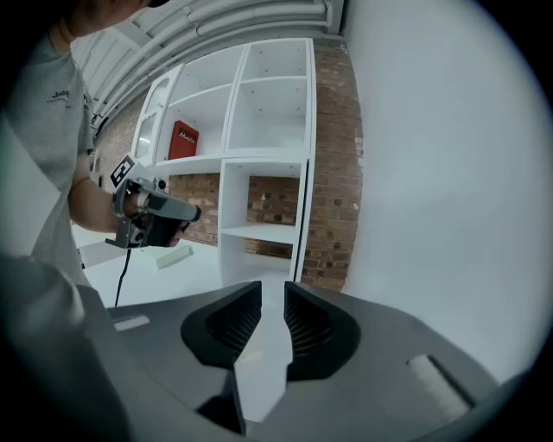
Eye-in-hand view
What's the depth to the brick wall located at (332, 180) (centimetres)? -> 64.2cm
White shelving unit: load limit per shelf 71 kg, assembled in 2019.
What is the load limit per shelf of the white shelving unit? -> 71 kg
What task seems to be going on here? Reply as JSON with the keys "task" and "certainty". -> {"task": "a person using a hand-held gripper device near a white shelving unit, possibly to move or arrange items", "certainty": "low"}
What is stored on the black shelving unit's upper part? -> The shelving unit is white, not black; a red box-like item is on it.
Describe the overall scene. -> A wide, round-edged view shows a room with a white shelving unit against brickwork, with a plain white surface to the right and white pipes along the ceiling. A person in a light grey T-shirt stands on the left, with a dark hand-held device at their hand. Dark gripper fingers with ribbed inner sides are in the foreground.
